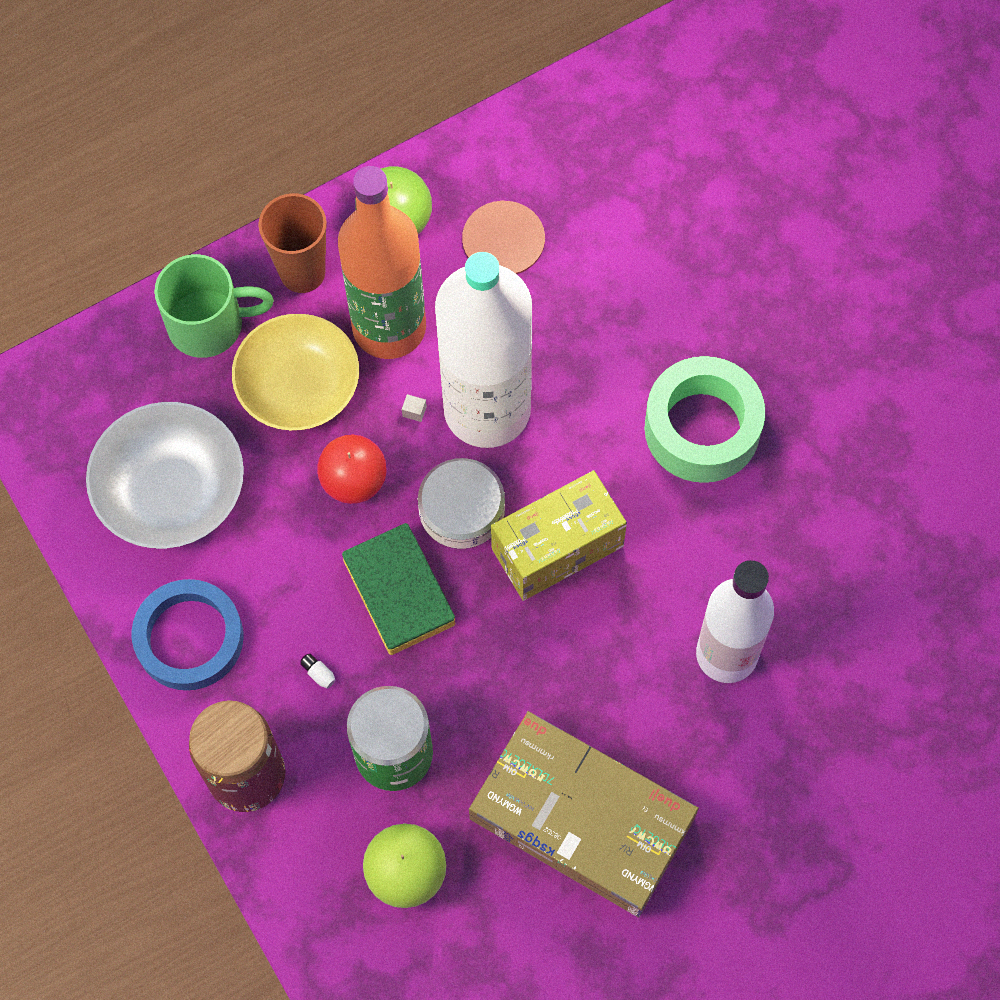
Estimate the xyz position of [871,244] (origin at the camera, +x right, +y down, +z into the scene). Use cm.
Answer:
(38.5, -26.5, 222.9)

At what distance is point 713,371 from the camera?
212.8cm

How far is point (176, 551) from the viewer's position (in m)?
2.12

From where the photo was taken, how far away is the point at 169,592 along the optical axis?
81.76 inches

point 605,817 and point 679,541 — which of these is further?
point 679,541

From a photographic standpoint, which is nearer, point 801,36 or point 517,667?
point 517,667

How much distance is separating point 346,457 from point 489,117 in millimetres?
440

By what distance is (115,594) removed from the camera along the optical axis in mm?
2102

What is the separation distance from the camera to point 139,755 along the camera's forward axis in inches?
104.95

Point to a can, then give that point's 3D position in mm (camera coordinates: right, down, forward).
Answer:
(390, 738), at (-99, 215, 1936)

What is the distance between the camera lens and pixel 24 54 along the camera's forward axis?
3023 mm

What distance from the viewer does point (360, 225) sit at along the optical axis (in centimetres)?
197.7

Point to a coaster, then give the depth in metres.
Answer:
(505, 234), 2.233 metres

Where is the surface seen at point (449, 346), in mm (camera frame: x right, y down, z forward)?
(-46, -140, 1958)

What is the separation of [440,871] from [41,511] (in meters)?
0.55

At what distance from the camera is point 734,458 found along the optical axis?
209.5cm

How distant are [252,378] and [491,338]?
344mm

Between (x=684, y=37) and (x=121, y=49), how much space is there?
1.02 metres

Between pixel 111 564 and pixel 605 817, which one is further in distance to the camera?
pixel 111 564
